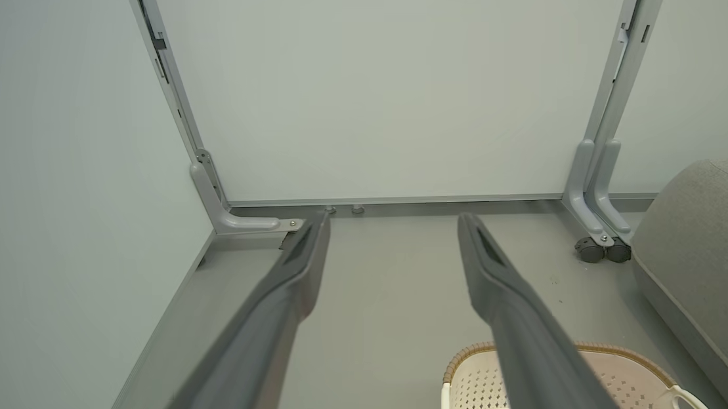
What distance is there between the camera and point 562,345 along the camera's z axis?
2.40 inches

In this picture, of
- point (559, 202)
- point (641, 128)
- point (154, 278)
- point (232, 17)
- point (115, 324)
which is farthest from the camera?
point (559, 202)

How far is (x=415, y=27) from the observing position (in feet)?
2.136

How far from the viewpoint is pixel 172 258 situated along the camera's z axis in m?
0.638

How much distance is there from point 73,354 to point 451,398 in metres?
0.487

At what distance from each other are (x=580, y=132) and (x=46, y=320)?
1.034 metres

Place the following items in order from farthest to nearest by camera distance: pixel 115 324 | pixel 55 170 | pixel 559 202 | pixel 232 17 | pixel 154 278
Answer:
pixel 559 202
pixel 232 17
pixel 154 278
pixel 115 324
pixel 55 170

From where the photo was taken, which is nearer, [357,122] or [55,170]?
[55,170]

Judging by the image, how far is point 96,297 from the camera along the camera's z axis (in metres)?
0.457

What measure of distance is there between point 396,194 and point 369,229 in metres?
0.123

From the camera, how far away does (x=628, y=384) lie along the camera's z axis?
40.3cm

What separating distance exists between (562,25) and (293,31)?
556 millimetres

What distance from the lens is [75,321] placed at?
420mm

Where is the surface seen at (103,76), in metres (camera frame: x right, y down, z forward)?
(-0.390, -0.193, 0.491)

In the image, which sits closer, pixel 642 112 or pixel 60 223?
pixel 60 223

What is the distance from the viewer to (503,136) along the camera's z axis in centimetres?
76.9

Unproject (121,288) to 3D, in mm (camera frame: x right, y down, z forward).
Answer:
(-371, 129, 505)

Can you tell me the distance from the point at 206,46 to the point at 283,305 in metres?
0.779

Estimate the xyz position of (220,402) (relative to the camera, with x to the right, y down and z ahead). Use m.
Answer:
(-0.024, 0.034, 0.055)

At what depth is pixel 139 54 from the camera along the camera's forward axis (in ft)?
1.874

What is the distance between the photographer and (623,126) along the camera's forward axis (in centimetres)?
73.7

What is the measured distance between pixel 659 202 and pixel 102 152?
0.929 m

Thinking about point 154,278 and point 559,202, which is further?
point 559,202
